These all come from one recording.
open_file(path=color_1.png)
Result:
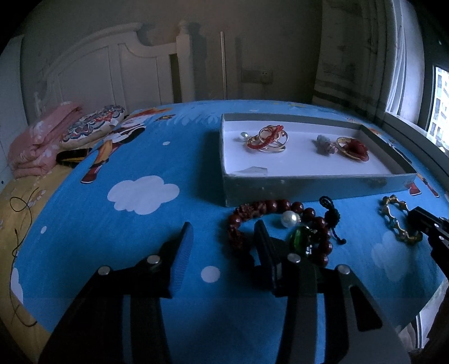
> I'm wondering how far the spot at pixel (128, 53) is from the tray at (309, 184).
1.106 m.
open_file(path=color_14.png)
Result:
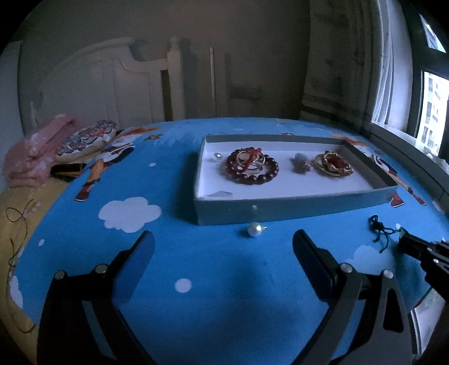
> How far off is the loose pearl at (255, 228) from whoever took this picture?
0.152 m.
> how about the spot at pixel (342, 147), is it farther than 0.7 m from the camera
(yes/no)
No.
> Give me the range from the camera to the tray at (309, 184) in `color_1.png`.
0.134 m.
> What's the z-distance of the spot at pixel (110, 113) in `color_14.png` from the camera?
0.853 m.
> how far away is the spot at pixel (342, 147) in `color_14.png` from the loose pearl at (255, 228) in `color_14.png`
0.293 m.
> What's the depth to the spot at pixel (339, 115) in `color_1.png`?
0.421 m.
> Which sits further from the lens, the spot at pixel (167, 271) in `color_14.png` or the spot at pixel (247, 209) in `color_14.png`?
The spot at pixel (247, 209) in `color_14.png`.
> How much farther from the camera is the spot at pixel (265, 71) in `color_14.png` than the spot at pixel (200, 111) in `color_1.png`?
0.429 m.
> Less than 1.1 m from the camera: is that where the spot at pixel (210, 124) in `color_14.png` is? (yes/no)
Yes.
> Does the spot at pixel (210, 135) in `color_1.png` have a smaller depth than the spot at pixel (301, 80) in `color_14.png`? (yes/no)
Yes.
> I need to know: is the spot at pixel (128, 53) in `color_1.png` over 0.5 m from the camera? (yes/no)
Yes.
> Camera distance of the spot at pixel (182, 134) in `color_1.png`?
0.282 m.
